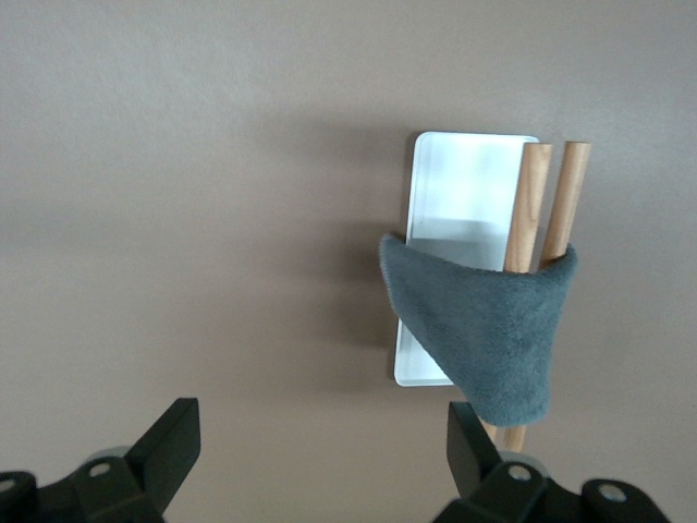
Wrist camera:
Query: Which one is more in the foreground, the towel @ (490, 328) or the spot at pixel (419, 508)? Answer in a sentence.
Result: Between the towel @ (490, 328) and the spot at pixel (419, 508), the one closer to the camera is the towel @ (490, 328).
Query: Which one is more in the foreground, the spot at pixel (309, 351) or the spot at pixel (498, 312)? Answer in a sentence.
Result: Between the spot at pixel (309, 351) and the spot at pixel (498, 312), the one closer to the camera is the spot at pixel (498, 312).
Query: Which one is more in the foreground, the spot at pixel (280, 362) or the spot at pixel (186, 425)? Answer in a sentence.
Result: Between the spot at pixel (280, 362) and the spot at pixel (186, 425), the one closer to the camera is the spot at pixel (186, 425).
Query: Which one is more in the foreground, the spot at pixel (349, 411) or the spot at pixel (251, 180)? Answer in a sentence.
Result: Between the spot at pixel (349, 411) and the spot at pixel (251, 180), the one closer to the camera is the spot at pixel (251, 180).
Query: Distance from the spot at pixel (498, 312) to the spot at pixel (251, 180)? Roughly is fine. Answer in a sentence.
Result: The vector from the spot at pixel (251, 180) to the spot at pixel (498, 312) has a length of 0.22 m.
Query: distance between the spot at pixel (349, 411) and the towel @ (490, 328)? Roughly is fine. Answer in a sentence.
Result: Measured in 3D, the distance from the spot at pixel (349, 411) to the towel @ (490, 328) is 0.22 m.
